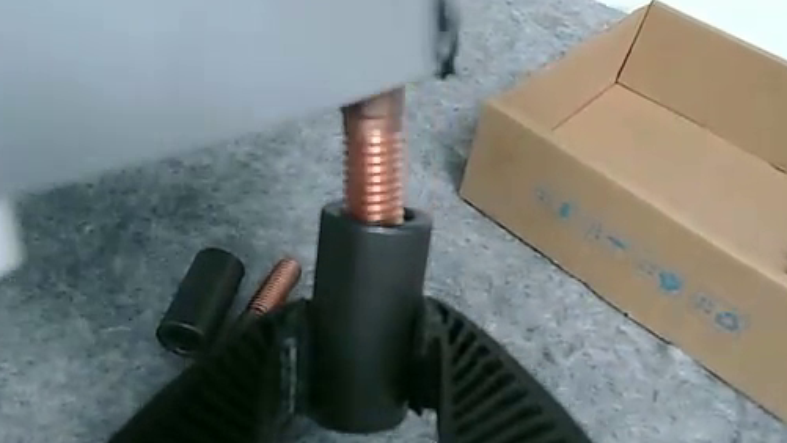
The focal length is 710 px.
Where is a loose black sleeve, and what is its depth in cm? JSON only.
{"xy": [200, 297], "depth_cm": 22.9}
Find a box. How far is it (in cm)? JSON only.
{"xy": [663, 220], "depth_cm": 24.0}
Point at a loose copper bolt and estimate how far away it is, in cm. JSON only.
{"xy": [272, 285], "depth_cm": 24.6}
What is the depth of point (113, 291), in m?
0.241
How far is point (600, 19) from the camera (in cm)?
44.9
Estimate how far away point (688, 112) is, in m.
0.372
